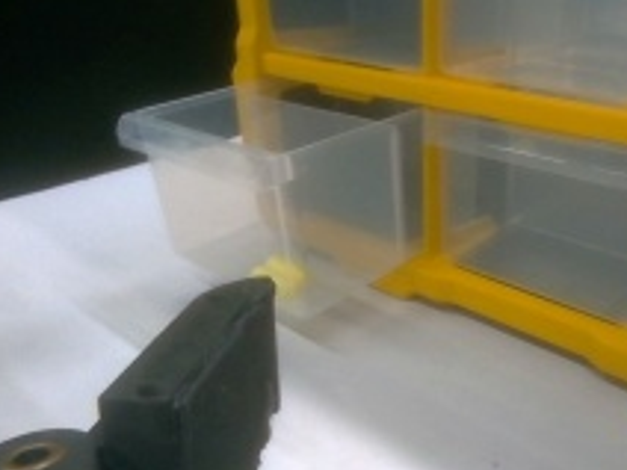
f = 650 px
camera to the drawer at pixel (276, 187) distance pls
Measure in cm.
26.5cm.
is the whole organizer at pixel (625, 125) closer than 10cm to the camera
No.
i need the depth for the closed drawers at pixel (551, 223)
Measure in cm.
28.1cm.
